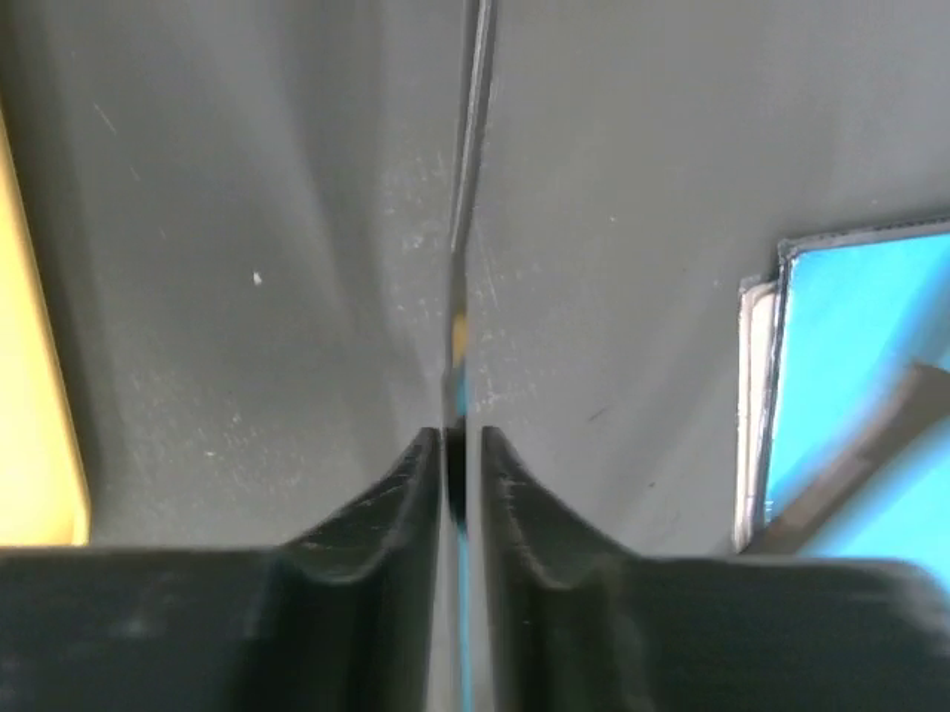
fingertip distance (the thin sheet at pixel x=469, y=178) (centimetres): 7.2
